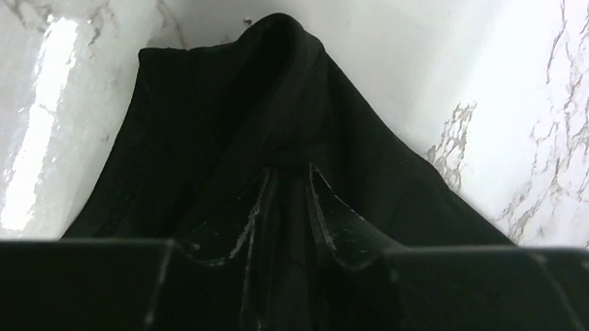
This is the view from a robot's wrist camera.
[request] What is the lateral distance, with direction, from the gripper tips to the black cloth located at (267,78)?
[reply] Left: 0.7cm.
[request] What's the approach distance from the fingertips to the black cloth located at (267,78)?
[reply] 1.9cm.
